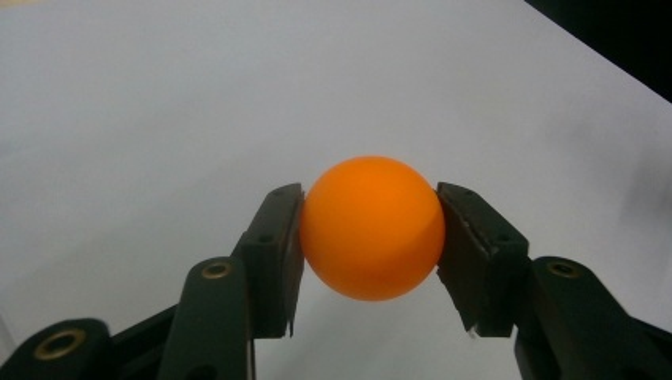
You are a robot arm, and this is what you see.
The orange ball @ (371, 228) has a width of 4 cm.
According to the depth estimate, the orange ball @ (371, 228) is 7 cm from the camera.
